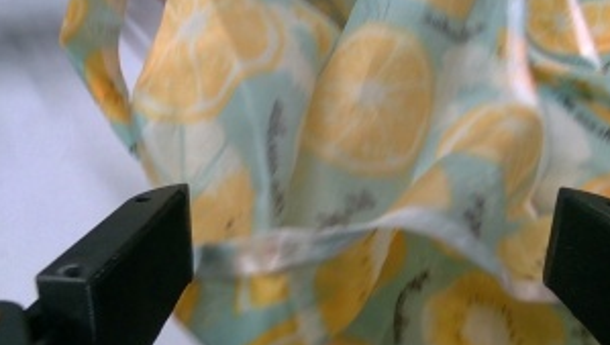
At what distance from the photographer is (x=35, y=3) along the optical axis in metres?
0.433

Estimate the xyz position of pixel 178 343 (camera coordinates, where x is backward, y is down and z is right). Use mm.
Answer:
(-171, 66, -48)

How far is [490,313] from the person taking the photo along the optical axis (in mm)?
114

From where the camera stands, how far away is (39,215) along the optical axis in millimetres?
236

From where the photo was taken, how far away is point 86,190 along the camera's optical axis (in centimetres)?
24.1

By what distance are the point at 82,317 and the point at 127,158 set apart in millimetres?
207

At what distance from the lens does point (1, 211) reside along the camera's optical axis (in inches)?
9.65

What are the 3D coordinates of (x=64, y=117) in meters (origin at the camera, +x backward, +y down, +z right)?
(-0.295, -0.036, -0.157)

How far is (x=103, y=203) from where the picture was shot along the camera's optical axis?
0.231 metres

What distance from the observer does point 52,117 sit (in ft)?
0.977

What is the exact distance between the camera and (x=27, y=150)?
0.279m

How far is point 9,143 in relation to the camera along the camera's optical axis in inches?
11.24

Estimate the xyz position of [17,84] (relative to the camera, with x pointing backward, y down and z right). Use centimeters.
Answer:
(-33.5, -6.5, -21.3)
